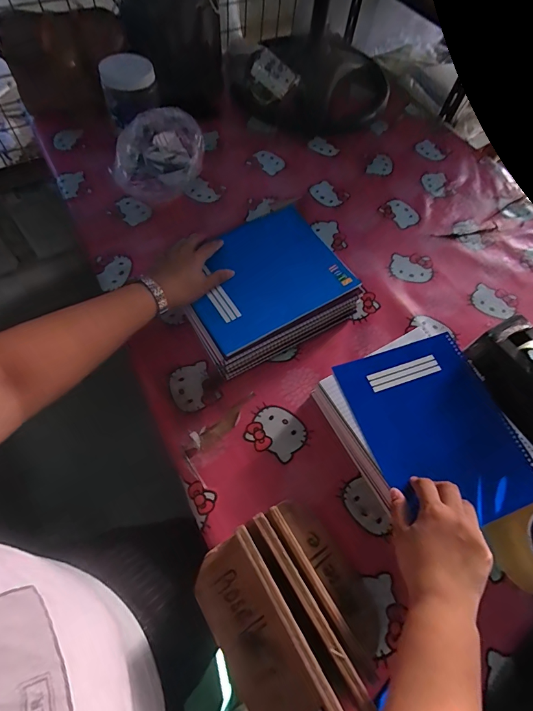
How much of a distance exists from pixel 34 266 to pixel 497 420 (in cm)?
126.0

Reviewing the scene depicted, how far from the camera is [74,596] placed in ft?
0.789

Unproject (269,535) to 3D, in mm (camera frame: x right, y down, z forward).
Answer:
(3, 172, 348)

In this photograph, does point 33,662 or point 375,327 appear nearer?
point 33,662

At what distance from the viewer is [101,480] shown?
1.681 ft

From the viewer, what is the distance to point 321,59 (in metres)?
0.853

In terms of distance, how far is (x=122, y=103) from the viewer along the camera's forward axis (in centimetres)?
67.3

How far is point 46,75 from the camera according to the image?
2.505ft

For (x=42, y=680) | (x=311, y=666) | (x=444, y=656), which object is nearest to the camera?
(x=42, y=680)

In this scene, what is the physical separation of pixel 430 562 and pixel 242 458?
0.252 meters

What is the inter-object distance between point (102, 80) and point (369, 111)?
1.931 feet

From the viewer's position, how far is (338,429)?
1.619 ft

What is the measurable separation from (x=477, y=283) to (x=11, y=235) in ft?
3.820

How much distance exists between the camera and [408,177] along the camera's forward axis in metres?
0.791

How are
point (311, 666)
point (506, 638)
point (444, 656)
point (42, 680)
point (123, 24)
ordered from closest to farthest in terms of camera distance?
point (42, 680) → point (444, 656) → point (311, 666) → point (506, 638) → point (123, 24)

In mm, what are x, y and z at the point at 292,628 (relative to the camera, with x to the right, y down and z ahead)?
(22, 237, 316)

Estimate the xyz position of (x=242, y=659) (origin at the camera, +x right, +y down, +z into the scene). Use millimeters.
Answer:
(-26, 330, 395)

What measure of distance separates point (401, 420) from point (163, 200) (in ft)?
1.908

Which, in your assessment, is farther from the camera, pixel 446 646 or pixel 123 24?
pixel 123 24

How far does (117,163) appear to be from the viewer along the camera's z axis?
2.095ft

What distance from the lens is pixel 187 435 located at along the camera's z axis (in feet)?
1.637

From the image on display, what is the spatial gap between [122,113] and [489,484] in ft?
2.875

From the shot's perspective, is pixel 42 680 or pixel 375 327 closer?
pixel 42 680
